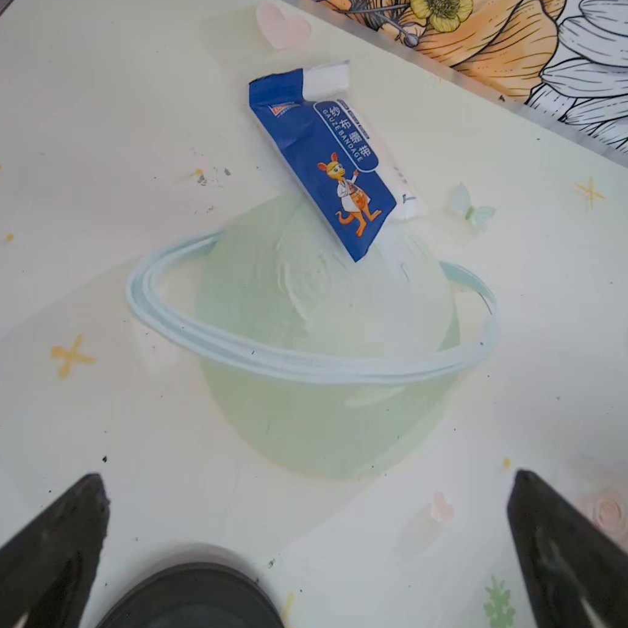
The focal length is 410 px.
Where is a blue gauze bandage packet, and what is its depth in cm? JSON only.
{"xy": [319, 135], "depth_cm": 30.8}
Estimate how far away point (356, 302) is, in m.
0.309
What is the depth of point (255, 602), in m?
0.219
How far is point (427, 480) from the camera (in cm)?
27.9
